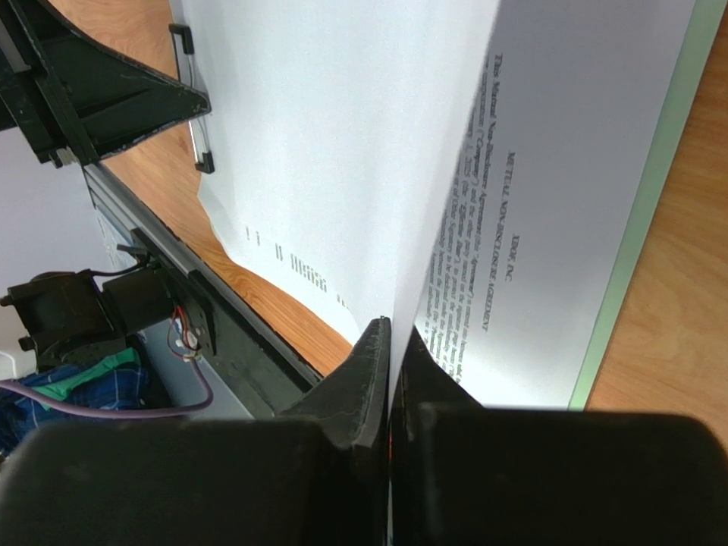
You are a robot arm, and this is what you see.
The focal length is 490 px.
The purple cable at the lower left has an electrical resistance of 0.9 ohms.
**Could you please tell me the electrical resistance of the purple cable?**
0.9 ohms

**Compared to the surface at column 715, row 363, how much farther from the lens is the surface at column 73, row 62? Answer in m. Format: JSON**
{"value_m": 0.127}

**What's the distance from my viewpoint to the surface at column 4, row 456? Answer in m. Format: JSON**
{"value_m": 0.852}

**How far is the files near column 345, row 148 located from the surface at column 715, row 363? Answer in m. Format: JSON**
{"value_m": 0.171}

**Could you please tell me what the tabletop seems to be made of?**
The tabletop seems to be made of wood.

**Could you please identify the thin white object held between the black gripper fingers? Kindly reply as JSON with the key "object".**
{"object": "sheet of paper"}

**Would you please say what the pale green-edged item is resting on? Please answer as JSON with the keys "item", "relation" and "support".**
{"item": "pale green-edged item", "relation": "on", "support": "table"}

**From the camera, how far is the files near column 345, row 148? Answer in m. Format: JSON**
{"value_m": 0.234}

